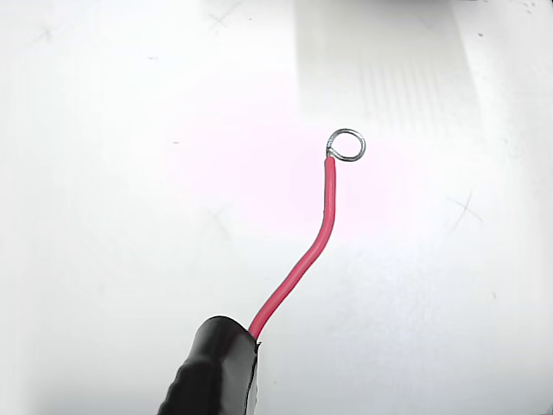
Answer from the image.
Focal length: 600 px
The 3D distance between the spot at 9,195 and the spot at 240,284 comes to 5.0 in.
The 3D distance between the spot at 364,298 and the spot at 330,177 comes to 2.3 in.
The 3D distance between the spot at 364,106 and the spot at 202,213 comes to 3.6 in.
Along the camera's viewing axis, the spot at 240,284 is 9.5 in out.
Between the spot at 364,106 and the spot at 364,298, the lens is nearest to the spot at 364,298.
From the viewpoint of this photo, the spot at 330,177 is 10.3 in away.
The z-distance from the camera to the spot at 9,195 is 10.4 in.
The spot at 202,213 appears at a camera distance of 10.1 in.
